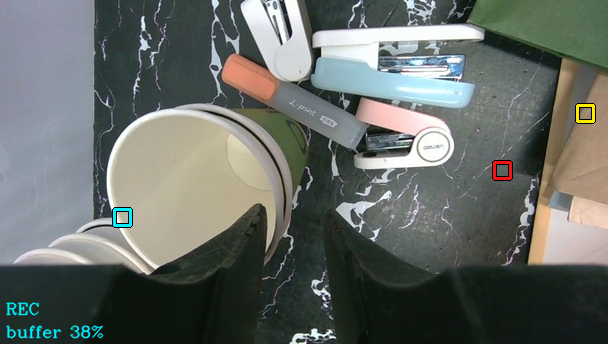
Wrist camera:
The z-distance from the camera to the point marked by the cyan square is 15.4 centimetres.
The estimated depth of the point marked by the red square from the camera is 22.2 centimetres.
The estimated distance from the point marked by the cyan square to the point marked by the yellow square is 26.1 centimetres.
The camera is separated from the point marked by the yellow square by 17.7 centimetres.
